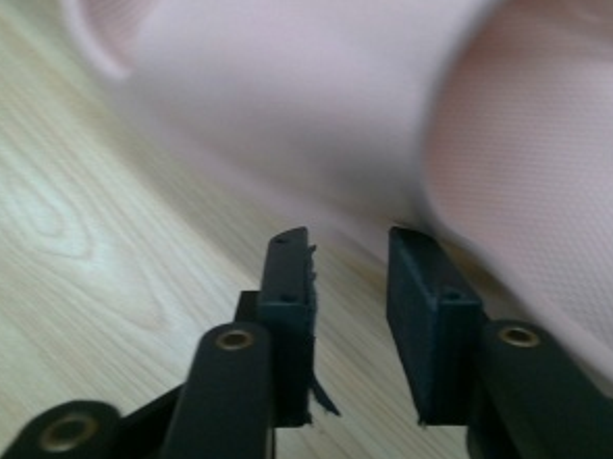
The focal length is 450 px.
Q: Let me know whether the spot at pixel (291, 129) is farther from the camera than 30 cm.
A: Nope
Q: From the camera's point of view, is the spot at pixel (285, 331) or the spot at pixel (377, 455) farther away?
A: the spot at pixel (377, 455)
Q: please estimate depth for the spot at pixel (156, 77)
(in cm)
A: Approximately 11.3 cm.
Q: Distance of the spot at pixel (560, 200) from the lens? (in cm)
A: 13.2 cm, roughly.
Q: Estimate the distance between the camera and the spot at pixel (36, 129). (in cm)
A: The depth is 16.8 cm.
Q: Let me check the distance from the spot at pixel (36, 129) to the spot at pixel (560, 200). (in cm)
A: About 18.2 cm.
